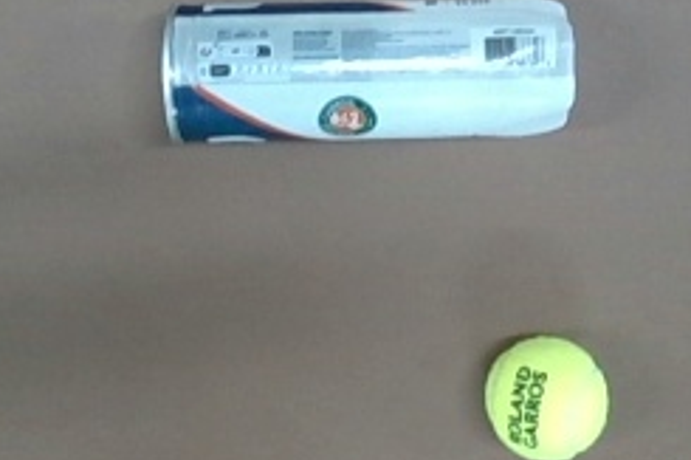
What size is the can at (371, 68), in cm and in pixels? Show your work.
Real size ≈ 20.8 cm
Endpoints: (165, 74), (574, 64)
Size in the image = √((574 − 165)² + (74 − 64)²) = 409 px
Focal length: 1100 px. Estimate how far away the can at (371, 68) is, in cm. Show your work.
Distance = focal length × real size / size in the image = 1100 × 20.8 / 409 = 55.9 cm
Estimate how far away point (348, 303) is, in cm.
64.5
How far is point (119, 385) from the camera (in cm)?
65.1
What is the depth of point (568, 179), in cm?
63.6
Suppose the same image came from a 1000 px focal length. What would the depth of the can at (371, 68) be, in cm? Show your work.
Distance = focal length × real size / size in the image = 1000 × 20.8 / 409 = 50.9 cm
